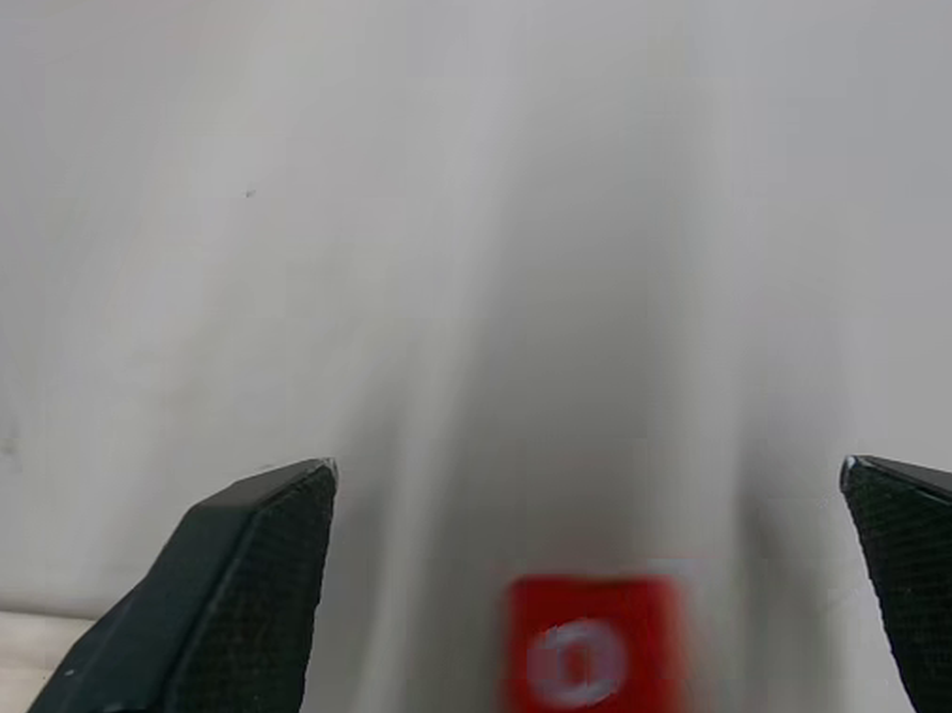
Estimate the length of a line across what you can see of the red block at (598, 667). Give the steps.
Real size ≈ 3.0 cm
Edge pixels: (508, 667), (682, 667)
Apparent size = 682 - 508 = 174 px
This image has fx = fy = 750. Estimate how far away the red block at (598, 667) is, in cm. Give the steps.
Distance = focal length · real size / apparent size = 750 · 3.0 / 174 = 12.9 cm
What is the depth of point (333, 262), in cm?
18.7
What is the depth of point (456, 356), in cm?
17.3
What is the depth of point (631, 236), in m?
0.187
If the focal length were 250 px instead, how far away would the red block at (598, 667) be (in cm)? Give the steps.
Distance = focal length · real size / apparent size = 250 · 3.0 / 174 = 4.3 cm
